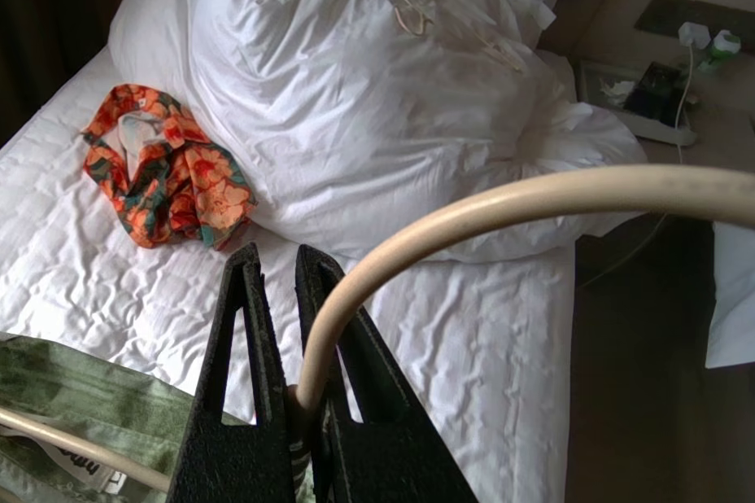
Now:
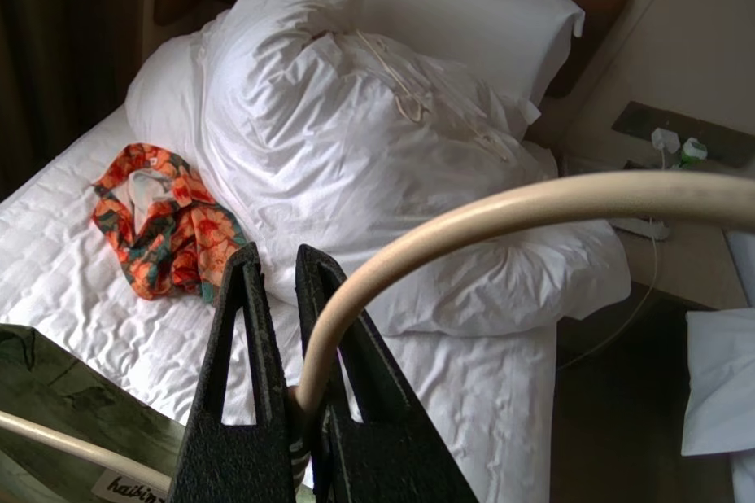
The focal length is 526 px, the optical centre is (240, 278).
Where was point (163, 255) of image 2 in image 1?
[159, 200]
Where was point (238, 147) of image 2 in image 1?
[229, 79]
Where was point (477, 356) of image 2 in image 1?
[492, 281]
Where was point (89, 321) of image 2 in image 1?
[90, 275]
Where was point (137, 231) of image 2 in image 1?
[130, 178]
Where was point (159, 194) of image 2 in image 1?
[151, 136]
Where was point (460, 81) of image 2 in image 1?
out of view
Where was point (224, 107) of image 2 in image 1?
[211, 36]
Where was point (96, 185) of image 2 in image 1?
[85, 134]
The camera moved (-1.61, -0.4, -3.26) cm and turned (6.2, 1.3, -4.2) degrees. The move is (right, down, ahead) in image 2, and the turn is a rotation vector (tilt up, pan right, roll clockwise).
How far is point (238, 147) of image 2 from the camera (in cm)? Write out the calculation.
In image 1: (229, 79)
Lens distortion: small
With the camera's turn undone = (229, 79) rotated by (-6.2, -1.3, 4.2) degrees = (230, 141)
Parallax in x = 230 - 238 = -8 px, too small to triangulate
Estimated depth ≈ 102.6 cm
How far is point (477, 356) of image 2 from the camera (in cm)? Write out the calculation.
In image 1: (492, 281)
Lens distortion: small
With the camera's turn undone = (492, 281) rotated by (-6.2, -1.3, 4.2) degrees = (477, 356)
Parallax in x = 477 - 477 = 0 px, too small to triangulate
Estimated depth ≈ 101.2 cm
